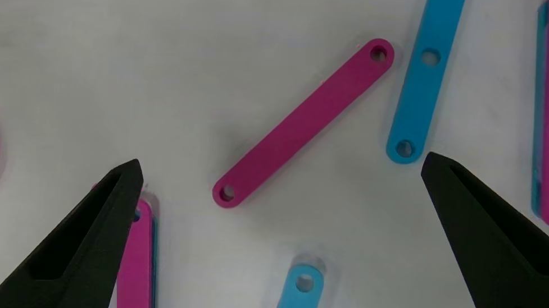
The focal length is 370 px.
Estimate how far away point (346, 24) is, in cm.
20.6
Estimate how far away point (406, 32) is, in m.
0.202
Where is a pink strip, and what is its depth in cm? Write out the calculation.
Position in the image: (345, 86)
Edges: (217, 203), (390, 44)
Size in pixels = √((390 - 217)² + (203 - 44)²) = 235 px
True size ≈ 12.8 cm
Distance = focal length × true size / size in pixels = 370 × 12.8 / 235 = 20.2 cm
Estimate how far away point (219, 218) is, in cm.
21.4
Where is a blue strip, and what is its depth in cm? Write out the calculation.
Position in the image: (432, 53)
Edges: (409, 62), (444, 72)
Size in pixels = √((444 - 409)² + (72 - 62)²) = 36 px
True size ≈ 1.9 cm
Distance = focal length × true size / size in pixels = 370 × 1.9 / 36 = 19.5 cm
